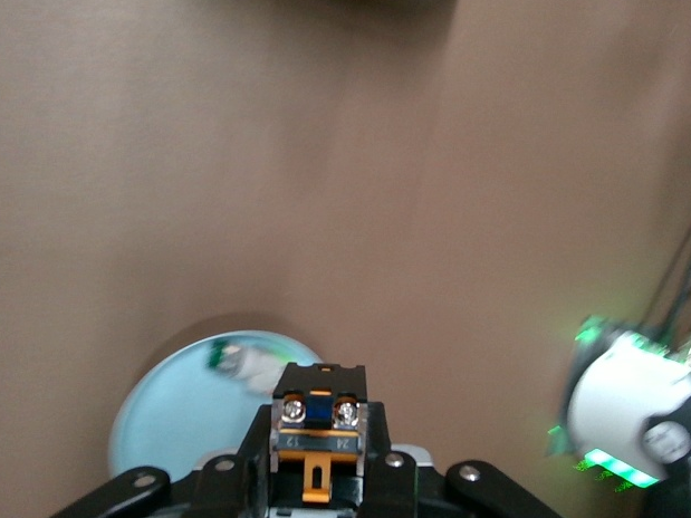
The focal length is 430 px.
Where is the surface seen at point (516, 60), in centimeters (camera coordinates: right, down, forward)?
(17.6, -20.5, 44.5)

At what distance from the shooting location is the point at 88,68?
0.30 meters

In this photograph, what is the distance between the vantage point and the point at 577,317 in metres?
0.55

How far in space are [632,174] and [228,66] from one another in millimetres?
506

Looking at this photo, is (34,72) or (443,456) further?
(443,456)

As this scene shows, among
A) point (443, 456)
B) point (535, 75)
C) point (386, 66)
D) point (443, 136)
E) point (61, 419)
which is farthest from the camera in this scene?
point (443, 456)

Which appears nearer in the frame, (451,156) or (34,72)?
(34,72)

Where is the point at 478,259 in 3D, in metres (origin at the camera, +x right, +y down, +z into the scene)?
(0.144, 0.001, 0.468)

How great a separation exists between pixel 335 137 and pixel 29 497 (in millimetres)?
373

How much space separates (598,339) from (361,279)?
37.7cm

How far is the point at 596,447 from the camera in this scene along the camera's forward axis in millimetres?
524

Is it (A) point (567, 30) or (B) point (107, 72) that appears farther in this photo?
(A) point (567, 30)

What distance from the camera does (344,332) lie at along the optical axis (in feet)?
1.36

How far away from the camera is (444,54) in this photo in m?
0.41

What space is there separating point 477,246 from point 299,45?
0.27 meters

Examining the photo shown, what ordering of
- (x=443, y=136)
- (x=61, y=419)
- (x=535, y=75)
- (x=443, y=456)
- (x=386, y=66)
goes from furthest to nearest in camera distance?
(x=443, y=456)
(x=535, y=75)
(x=443, y=136)
(x=386, y=66)
(x=61, y=419)

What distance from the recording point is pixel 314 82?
365 mm

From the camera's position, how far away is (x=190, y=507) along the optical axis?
93 millimetres

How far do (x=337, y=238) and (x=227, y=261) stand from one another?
0.10 m

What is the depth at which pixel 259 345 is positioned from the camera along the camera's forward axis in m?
0.36

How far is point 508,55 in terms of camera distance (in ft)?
1.45

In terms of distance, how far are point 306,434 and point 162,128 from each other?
276 mm

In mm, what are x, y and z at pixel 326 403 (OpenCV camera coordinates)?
(-6, 44, 130)
